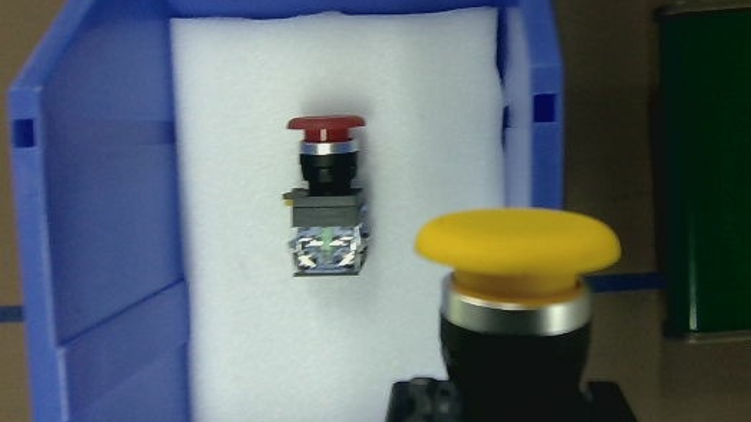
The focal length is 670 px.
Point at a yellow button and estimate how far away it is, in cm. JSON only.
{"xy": [511, 253], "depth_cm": 13.3}
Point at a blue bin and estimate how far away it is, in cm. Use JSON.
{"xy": [91, 98], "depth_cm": 27.9}
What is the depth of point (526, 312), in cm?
12.8
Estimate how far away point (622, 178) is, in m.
0.384
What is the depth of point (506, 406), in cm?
13.1
